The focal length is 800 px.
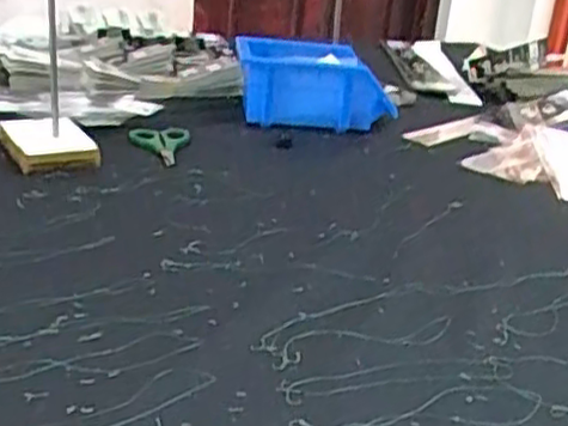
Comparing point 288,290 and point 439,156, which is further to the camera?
point 439,156

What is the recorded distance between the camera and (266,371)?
1.520 feet

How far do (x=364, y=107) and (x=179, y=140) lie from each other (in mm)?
222

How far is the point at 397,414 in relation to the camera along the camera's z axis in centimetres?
44.1

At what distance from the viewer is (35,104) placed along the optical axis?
877 millimetres

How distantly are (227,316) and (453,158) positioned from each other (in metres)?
0.460

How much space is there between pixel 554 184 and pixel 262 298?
41.3 cm

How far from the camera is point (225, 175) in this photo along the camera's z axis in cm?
76.7

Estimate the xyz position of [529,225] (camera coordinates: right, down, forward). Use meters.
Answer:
(0.217, 0.011, 0.701)

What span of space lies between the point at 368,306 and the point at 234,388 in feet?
0.453

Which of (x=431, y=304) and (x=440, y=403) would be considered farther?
(x=431, y=304)

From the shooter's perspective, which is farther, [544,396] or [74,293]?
[74,293]

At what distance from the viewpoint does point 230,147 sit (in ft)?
2.720

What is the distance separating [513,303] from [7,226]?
1.252ft

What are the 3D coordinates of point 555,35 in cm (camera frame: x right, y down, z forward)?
(86.6, -56.6, 252.3)

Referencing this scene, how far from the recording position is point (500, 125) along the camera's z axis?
39.53 inches

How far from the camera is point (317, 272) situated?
589 mm

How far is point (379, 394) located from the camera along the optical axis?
1.495ft

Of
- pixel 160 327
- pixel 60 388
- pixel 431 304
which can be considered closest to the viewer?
pixel 60 388

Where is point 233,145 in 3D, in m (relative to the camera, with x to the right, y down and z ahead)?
(-0.053, -0.071, 0.841)

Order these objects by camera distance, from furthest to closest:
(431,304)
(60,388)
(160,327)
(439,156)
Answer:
1. (439,156)
2. (431,304)
3. (160,327)
4. (60,388)

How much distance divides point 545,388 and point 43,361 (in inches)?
11.59

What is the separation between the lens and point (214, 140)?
844 mm
